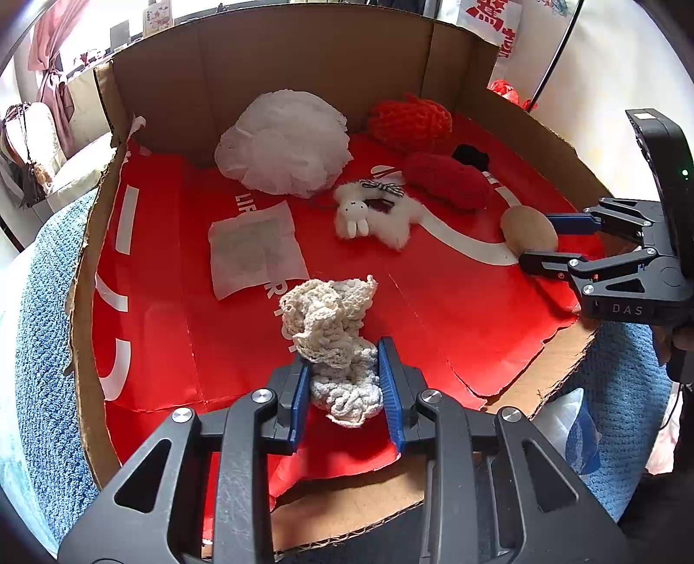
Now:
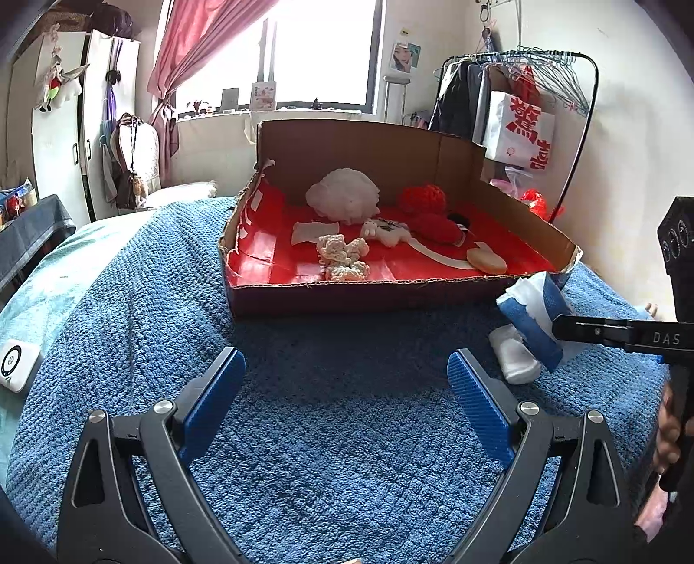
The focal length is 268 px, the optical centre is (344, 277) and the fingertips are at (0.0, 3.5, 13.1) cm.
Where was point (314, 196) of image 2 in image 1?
[231, 160]
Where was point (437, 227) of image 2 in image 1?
[455, 184]
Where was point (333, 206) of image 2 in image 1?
[271, 175]
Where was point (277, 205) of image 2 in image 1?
[170, 202]
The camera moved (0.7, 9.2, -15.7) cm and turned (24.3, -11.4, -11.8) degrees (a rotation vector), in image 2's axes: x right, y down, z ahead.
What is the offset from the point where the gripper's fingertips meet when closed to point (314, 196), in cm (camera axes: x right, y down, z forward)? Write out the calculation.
Same point in image 1: (231, 160)
Lens distortion: too large to triangulate
Depth by eye ≈ 35.0 cm
Right of the camera ≈ -4.1 cm
Down from the camera ≈ -11.0 cm
From the fingertips = (right, down, depth) - fingertips = (-4.1, -11.0, 35.0) - (0.0, 3.5, 13.1) = (-4.1, -14.5, 21.9) cm
Between the fingers? no
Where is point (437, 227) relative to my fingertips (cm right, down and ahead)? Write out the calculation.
Same point in image 1: (455, 184)
Lens distortion: large, but it mostly cancels out here
Corrected for the turn = (455, 184) rotated by (-24.3, 11.4, 11.8) degrees = (525, 329)
Shift in y = 329 - 227 = 102 px
Pixels from centre = 329 - 277 = 52 px
Depth = (focal length × move down - pixels from centre × move ahead) / shift = (268 × 9.2 - 52 × (-15.7)) / 102 = (2465.6 - (-816.4)) / 102 = 3282 / 102 = 32.2 cm
Right of the camera ≈ 11.7 cm
Down from the camera ≈ -6.3 cm
From the fingertips = (right, down, depth) - fingertips = (11.7, -6.3, 32.2) - (0.0, 3.5, 13.1) = (11.7, -9.8, 19.1) cm
Between the fingers? no
